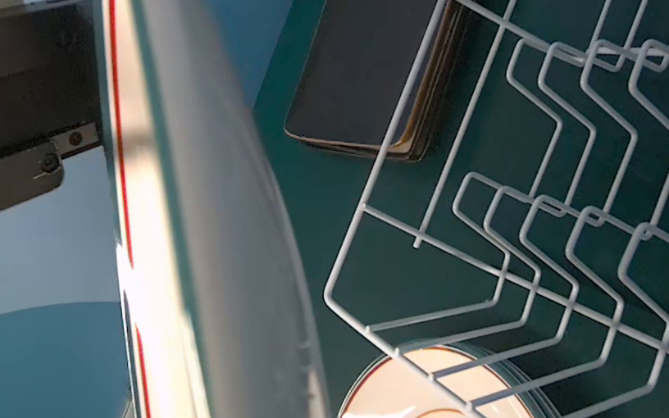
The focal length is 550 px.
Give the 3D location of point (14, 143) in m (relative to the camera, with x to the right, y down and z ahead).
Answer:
(-0.120, -0.024, 0.198)

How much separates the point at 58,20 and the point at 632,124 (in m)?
0.319

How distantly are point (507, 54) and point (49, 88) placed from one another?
351mm

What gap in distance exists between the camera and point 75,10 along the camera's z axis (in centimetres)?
20.3

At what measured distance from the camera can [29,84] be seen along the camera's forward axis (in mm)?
196

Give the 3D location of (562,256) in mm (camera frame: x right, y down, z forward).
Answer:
(144, 26, 364)

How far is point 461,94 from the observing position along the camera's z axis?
46.7 centimetres

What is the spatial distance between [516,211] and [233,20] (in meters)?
0.571

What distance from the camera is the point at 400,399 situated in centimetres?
41.7

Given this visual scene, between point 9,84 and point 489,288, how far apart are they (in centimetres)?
32.4

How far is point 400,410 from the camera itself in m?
0.416

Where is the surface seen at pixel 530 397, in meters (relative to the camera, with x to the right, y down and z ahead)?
(0.113, 0.101, 0.339)

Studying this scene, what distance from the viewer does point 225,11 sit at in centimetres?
80.6

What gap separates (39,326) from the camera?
2.562 feet

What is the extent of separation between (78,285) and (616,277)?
0.714 metres

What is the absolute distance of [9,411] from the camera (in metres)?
0.785

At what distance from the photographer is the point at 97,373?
0.839 meters
